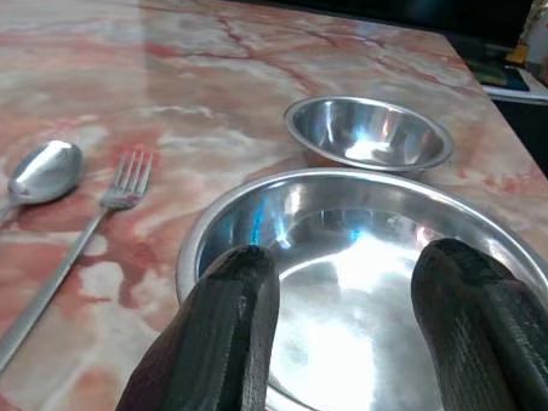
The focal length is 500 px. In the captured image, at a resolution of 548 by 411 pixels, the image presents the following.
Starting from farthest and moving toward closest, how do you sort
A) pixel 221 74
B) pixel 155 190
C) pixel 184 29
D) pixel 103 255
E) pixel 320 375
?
pixel 184 29
pixel 221 74
pixel 155 190
pixel 103 255
pixel 320 375

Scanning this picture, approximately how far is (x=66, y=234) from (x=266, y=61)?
0.385 m

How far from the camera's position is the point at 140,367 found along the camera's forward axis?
0.067 metres

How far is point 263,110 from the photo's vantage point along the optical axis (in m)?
0.464

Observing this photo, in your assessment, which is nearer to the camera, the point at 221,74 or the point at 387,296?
the point at 387,296

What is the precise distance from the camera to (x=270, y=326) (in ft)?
0.310

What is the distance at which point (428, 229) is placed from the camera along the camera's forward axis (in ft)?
0.862

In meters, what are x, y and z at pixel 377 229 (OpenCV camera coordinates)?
(0.058, 0.014, 0.268)

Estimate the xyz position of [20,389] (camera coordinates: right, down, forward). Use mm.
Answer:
(-101, 74, 200)

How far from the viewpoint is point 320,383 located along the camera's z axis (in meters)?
0.207

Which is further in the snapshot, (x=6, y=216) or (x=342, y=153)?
(x=342, y=153)

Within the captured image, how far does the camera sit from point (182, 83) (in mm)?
508

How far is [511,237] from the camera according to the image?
0.766ft

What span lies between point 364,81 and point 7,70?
36.9cm

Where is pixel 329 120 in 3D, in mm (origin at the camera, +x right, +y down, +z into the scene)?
(43, -65, 381)

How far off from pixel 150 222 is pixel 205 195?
44mm

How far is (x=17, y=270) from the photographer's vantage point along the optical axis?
25.8 cm

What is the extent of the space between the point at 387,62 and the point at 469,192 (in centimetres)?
34.3

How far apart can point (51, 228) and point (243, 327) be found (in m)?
0.254

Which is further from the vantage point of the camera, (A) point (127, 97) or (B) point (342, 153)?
(A) point (127, 97)

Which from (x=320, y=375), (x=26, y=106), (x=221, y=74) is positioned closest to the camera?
(x=320, y=375)

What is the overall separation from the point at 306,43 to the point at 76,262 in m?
0.525

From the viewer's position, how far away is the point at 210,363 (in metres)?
0.061
